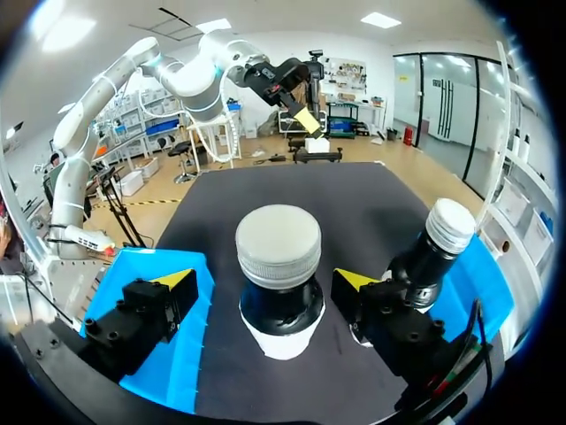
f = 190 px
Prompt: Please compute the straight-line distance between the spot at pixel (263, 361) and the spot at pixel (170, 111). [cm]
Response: Around 433.2 cm

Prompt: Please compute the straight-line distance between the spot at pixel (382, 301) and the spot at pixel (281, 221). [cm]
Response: Around 5.7 cm

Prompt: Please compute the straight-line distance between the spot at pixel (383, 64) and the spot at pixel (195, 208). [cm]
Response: Around 512.0 cm

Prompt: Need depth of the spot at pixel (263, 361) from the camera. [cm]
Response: Around 17.1 cm

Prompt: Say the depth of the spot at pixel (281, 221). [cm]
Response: Around 8.4 cm

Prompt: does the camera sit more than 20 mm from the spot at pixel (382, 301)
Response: Yes

